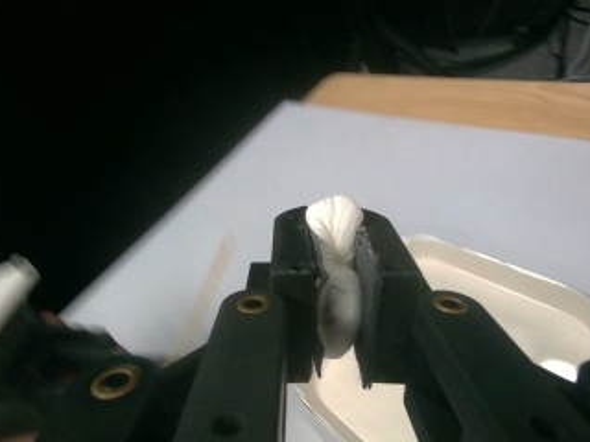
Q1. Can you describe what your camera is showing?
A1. My black gripper is holding a small whitish object between its fingers, above a pale surface with a shallow cream-coloured tray on it.

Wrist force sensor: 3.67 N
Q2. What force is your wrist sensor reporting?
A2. 3.67 N

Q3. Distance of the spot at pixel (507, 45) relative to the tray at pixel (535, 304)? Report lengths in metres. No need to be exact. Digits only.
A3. 1.55

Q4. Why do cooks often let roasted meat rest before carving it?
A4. Resting helps the meat hold on to more of its juices when it is cut.

